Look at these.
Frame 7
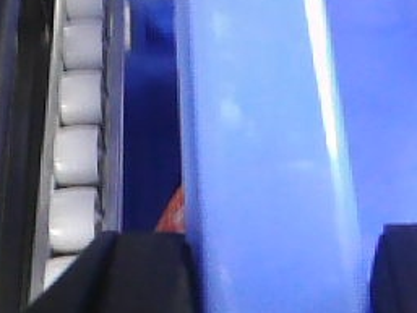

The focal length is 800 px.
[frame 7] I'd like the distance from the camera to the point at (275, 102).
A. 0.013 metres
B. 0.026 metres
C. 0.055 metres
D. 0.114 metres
D
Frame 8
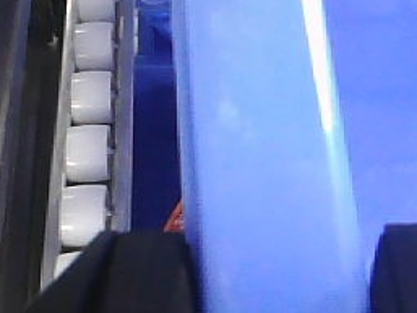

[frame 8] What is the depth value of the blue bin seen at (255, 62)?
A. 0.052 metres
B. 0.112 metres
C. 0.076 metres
B
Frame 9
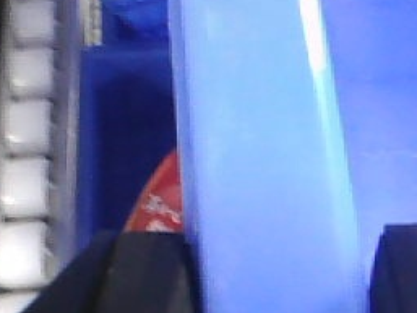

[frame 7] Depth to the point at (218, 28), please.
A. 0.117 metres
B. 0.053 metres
A
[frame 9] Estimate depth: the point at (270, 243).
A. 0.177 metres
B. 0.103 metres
B
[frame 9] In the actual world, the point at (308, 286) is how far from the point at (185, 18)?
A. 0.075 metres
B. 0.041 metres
B
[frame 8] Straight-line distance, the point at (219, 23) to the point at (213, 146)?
0.019 metres
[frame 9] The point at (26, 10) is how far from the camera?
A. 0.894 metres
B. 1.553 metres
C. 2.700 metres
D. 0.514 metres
D
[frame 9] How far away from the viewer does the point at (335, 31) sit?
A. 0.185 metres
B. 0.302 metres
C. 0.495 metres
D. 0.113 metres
B
